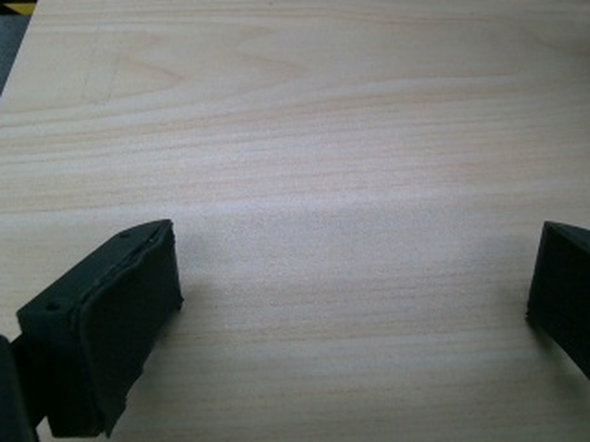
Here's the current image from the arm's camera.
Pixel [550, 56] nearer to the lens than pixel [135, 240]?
no
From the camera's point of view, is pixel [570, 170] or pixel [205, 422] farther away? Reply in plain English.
Between pixel [205, 422] and pixel [570, 170], the one lying at greater depth is pixel [570, 170].
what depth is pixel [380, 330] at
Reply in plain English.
The range from the camera to pixel [380, 330] is 98 mm.
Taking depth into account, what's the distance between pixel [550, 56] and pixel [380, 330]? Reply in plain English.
The actual distance between pixel [550, 56] and pixel [380, 330] is close to 117 mm.
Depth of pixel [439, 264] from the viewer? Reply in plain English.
The distance between the lens and pixel [439, 264] is 105 mm.
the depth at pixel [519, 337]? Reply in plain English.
The estimated depth of pixel [519, 337] from the camera is 95 mm.
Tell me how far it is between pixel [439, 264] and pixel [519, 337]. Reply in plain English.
Going straight from pixel [439, 264] to pixel [519, 337] covers 26 mm.
